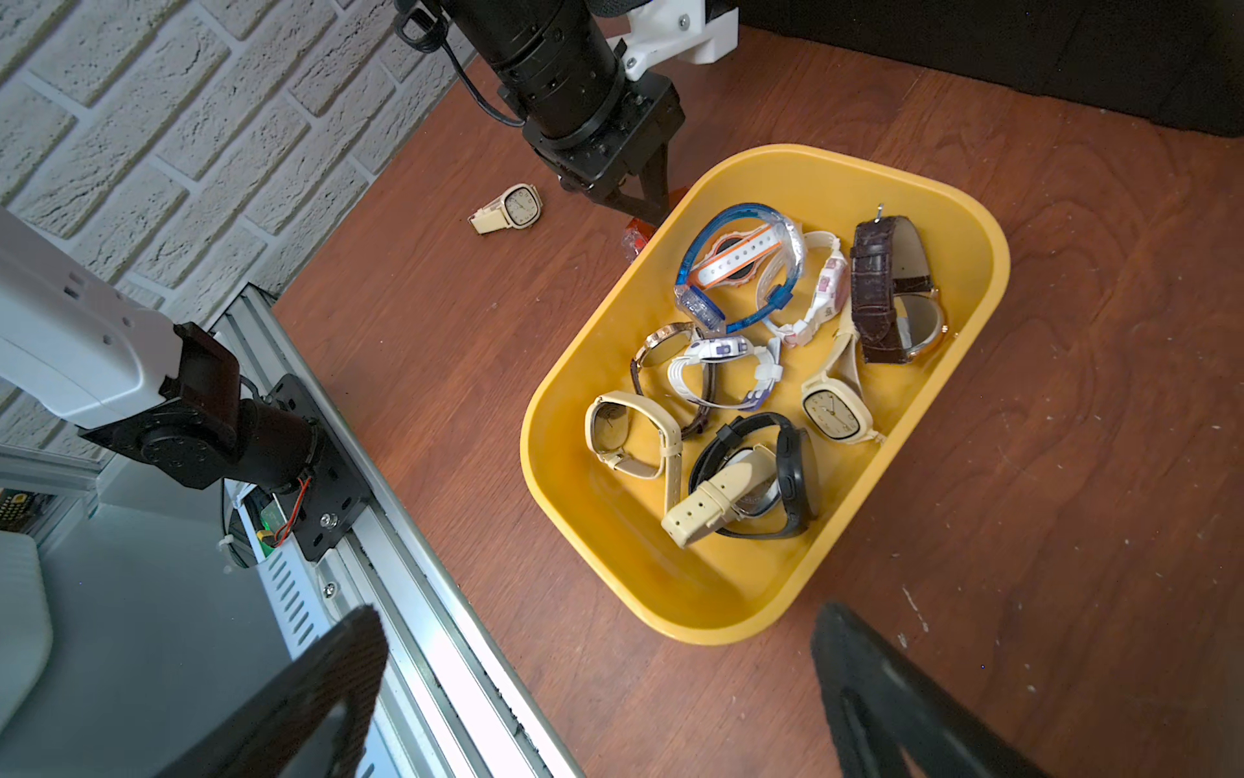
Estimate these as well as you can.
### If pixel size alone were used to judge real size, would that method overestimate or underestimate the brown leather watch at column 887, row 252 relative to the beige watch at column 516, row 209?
overestimate

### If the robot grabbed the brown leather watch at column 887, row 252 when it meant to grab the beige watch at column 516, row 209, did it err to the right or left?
right

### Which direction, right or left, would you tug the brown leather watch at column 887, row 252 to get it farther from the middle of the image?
right

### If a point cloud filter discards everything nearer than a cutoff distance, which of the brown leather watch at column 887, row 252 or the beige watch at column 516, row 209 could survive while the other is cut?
the beige watch

